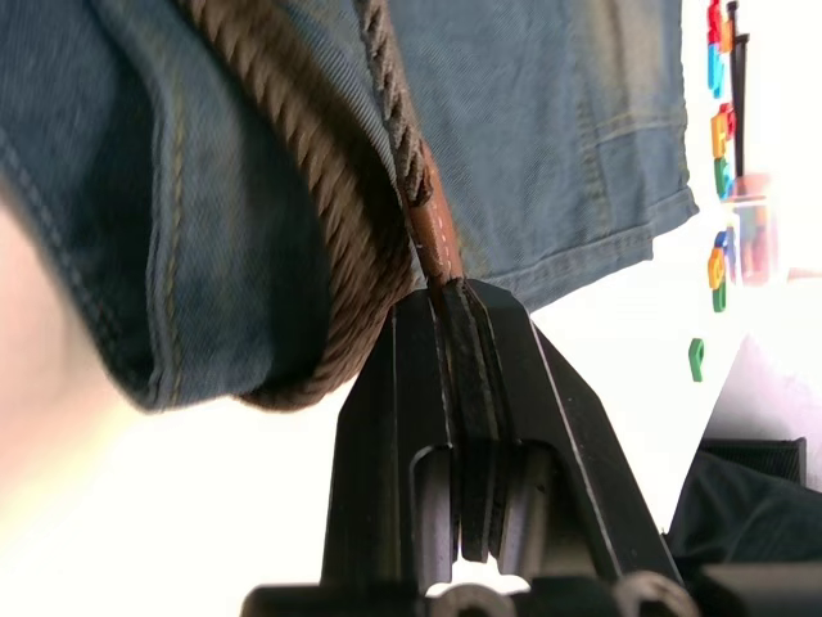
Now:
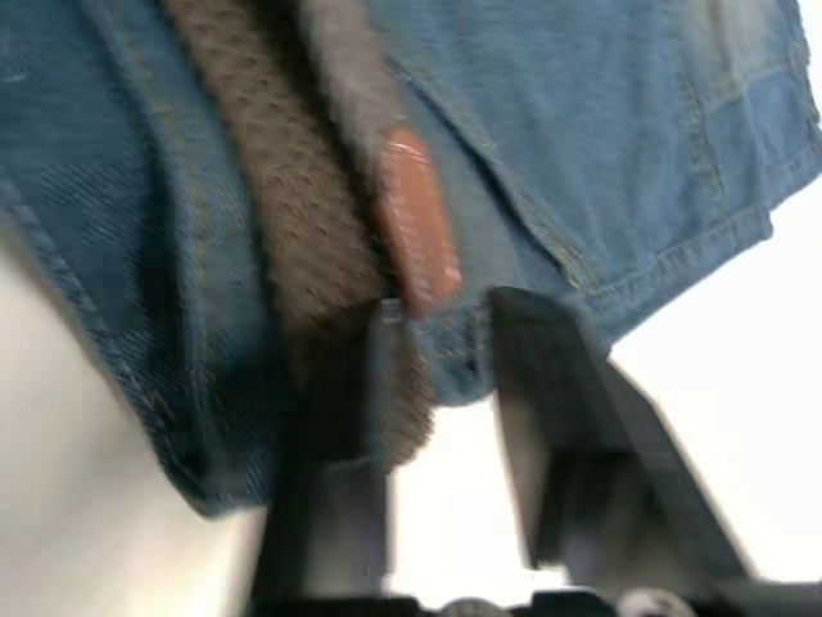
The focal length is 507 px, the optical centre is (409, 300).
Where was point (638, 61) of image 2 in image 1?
[546, 87]
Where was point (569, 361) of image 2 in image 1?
on the gripper
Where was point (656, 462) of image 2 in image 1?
on the gripper
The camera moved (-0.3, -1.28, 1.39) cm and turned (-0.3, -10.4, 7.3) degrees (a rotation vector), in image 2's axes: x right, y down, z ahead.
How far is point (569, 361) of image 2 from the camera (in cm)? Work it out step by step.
Same point in image 1: it moves with the camera, so can't triangulate
Estimated depth ≈ 7.3 cm
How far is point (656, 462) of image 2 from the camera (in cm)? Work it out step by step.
Same point in image 1: it moves with the camera, so can't triangulate
Estimated depth ≈ 6.5 cm
